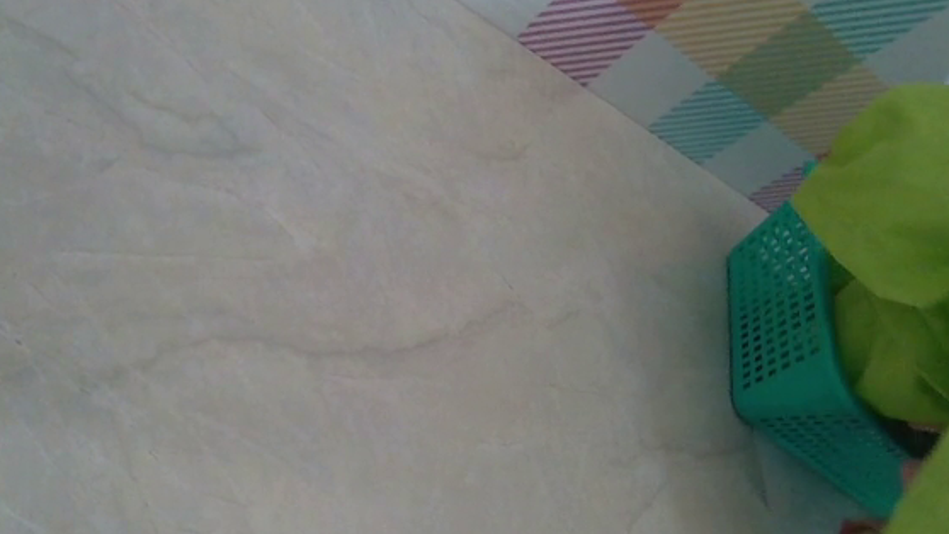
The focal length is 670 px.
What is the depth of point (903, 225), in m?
0.41
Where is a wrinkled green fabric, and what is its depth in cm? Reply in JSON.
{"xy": [886, 203], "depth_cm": 41.4}
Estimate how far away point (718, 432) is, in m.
0.55
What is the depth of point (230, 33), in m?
0.39
